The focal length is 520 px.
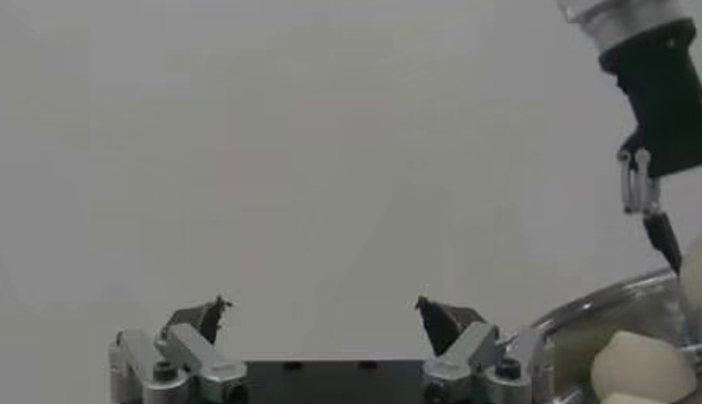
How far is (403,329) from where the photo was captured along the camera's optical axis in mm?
625

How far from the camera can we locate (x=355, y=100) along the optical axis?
62.7 centimetres

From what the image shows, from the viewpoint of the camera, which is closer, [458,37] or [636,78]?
[636,78]

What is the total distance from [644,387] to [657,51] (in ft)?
0.861

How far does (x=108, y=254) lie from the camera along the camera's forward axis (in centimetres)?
55.3

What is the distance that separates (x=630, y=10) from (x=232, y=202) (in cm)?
41.4

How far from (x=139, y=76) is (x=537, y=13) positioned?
0.504 meters

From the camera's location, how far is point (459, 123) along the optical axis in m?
0.656

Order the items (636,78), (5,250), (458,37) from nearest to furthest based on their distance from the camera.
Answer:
(636,78)
(5,250)
(458,37)

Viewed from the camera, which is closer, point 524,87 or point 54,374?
point 54,374

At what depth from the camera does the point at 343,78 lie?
62.5 cm

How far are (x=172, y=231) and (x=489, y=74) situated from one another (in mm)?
432

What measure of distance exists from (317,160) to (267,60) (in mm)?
132

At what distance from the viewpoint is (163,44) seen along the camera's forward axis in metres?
0.574

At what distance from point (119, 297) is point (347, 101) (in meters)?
0.347

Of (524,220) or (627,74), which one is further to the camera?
(524,220)

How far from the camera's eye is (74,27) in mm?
549

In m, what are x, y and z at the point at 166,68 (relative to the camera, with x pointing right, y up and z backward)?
(-0.212, 0.153, -0.574)

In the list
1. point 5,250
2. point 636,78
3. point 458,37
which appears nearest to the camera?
point 636,78

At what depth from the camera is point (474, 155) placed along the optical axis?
656 millimetres

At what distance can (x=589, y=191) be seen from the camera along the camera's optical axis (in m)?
0.682

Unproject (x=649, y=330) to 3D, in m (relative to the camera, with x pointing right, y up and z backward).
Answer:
(0.270, -0.117, -0.506)

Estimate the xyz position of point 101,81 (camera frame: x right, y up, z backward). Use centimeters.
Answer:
(-28.2, 13.6, -55.5)
